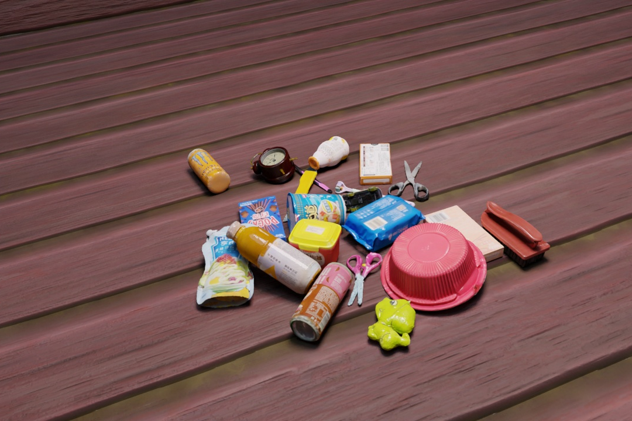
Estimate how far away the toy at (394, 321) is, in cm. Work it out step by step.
Edge pixels: (388, 297), (388, 351)
True size ≈ 8.9 cm
Apparent size = 351 − 297 = 54 px
Focal length ≈ 540 px
Depth = focal length × true size ÷ apparent size = 540 × 8.9 ÷ 54 = 89.0 cm
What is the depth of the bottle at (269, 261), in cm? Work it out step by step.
Edge pixels: (228, 226), (313, 281)
True size ≈ 18.7 cm
Apparent size = √((313 − 228)² + (281 − 226)²) = 101 px
Depth = focal length × true size ÷ apparent size = 540 × 18.7 ÷ 101 = 100.0 cm
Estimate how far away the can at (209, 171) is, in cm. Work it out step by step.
Edge pixels: (192, 150), (225, 190)
True size ≈ 12.7 cm
Apparent size = √((225 − 192)² + (190 − 150)²) = 52 px
Depth = focal length × true size ÷ apparent size = 540 × 12.7 ÷ 52 = 131.9 cm
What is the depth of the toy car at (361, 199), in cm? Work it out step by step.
Edge pixels: (345, 203), (381, 192)
True size ≈ 8.4 cm
Apparent size = √((381 − 345)² + (203 − 192)²) = 38 px
Depth = focal length × true size ÷ apparent size = 540 × 8.4 ÷ 38 = 119.4 cm
